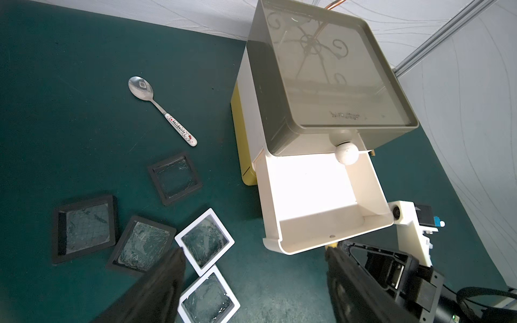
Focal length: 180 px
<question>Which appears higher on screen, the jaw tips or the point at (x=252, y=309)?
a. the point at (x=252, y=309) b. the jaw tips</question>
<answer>b</answer>
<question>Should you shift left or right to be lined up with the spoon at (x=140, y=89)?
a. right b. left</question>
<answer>b</answer>
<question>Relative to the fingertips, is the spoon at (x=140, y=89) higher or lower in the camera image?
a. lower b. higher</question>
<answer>b</answer>
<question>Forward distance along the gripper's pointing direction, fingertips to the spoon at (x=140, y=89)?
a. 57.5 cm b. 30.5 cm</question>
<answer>b</answer>
